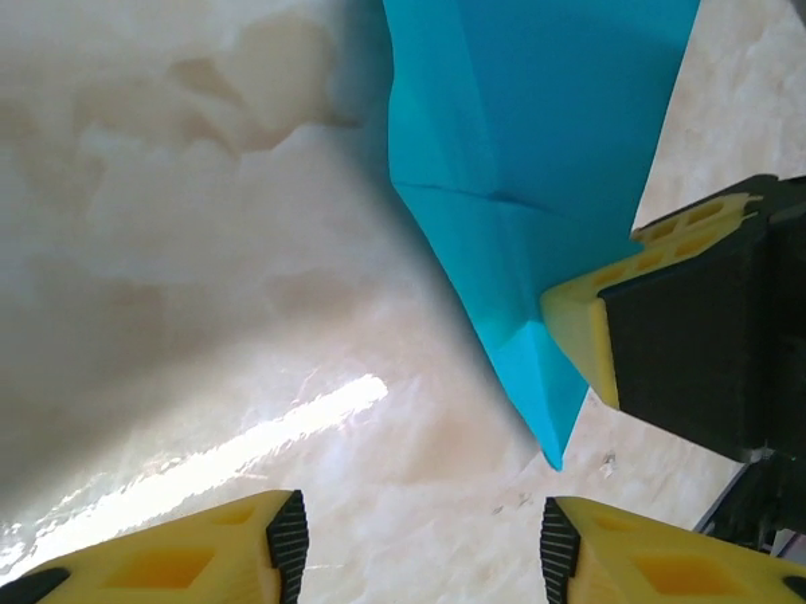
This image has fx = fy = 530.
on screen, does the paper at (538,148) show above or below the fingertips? above
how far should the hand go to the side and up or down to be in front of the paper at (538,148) right 3.1 centimetres, up 5.2 centimetres
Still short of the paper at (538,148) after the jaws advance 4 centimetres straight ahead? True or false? true
